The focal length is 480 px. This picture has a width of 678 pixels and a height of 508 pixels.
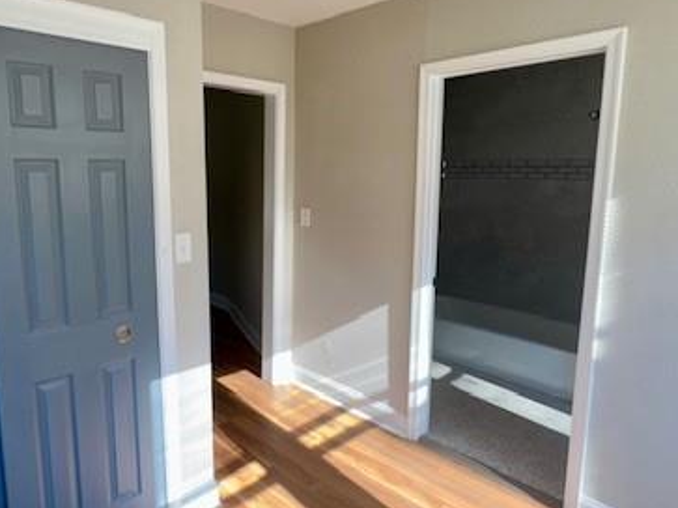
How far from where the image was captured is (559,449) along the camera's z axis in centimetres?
291

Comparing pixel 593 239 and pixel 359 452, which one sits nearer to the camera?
pixel 593 239

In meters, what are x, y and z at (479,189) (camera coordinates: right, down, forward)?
(1.10, -0.55, 4.23)

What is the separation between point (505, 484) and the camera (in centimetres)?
258

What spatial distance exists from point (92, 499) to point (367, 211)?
201 centimetres

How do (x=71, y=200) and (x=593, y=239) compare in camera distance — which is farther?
(x=593, y=239)

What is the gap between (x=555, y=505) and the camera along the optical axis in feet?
8.07

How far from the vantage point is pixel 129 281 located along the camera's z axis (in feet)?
5.61

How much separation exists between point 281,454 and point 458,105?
10.2 feet

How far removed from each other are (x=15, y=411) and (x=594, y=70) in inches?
154

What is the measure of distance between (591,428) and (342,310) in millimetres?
1402

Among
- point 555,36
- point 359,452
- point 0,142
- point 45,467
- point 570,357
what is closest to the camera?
point 0,142

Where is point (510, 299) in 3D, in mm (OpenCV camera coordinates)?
(1307, 355, 4119)

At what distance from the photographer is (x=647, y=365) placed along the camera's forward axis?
84.3 inches

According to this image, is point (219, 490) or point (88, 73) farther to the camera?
point (219, 490)

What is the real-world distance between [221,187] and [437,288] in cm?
227

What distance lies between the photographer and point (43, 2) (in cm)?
135

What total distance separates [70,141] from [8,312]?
602 mm

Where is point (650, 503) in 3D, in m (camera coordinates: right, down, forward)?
(1.21, 1.00, 2.20)

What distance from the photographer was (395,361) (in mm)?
2917

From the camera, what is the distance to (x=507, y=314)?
13.5 feet

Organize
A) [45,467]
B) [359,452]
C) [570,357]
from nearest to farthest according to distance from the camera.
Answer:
[45,467] < [359,452] < [570,357]

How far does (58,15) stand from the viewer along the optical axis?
1385 mm
